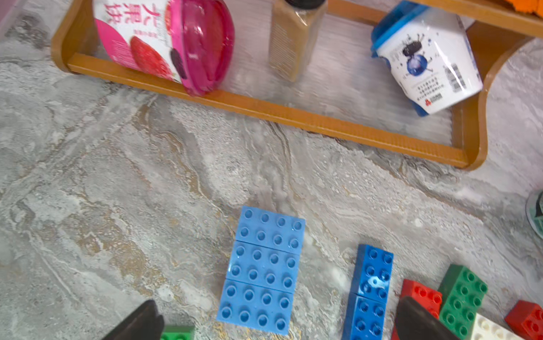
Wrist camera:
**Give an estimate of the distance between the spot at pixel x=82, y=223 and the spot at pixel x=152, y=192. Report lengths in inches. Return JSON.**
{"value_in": 2.8}

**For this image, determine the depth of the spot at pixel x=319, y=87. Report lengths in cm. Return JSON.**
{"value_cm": 31.8}

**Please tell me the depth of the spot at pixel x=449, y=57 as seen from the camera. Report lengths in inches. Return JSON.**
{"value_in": 9.5}

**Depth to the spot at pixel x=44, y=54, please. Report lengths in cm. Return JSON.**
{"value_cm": 30.1}

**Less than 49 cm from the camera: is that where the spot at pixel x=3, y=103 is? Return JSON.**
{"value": true}

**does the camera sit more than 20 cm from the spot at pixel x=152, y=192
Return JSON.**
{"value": true}

